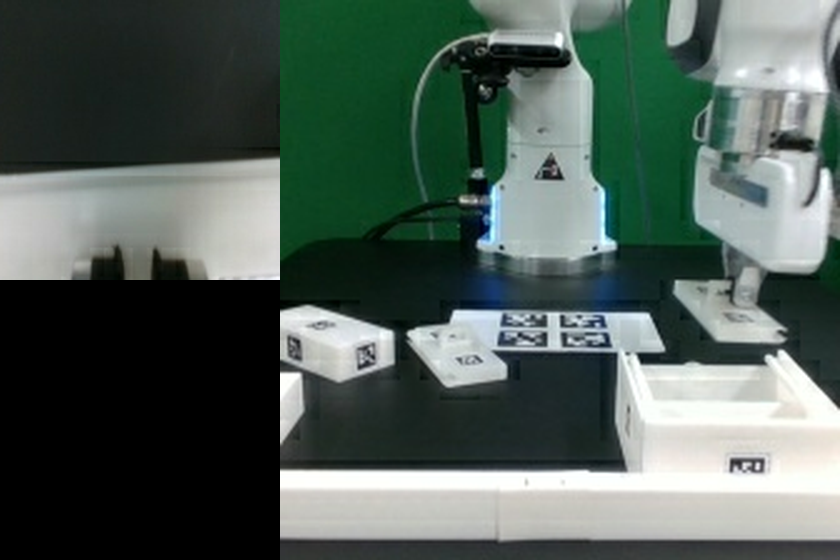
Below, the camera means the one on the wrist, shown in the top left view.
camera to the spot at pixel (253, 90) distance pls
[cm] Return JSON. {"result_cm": 14.4}
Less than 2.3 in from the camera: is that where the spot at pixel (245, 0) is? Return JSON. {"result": false}
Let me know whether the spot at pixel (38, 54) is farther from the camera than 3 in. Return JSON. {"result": true}
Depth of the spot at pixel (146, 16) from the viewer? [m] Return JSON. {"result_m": 0.133}
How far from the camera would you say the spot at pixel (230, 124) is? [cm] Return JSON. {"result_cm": 14.8}
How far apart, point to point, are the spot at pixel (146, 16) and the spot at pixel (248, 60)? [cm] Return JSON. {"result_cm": 5.1}
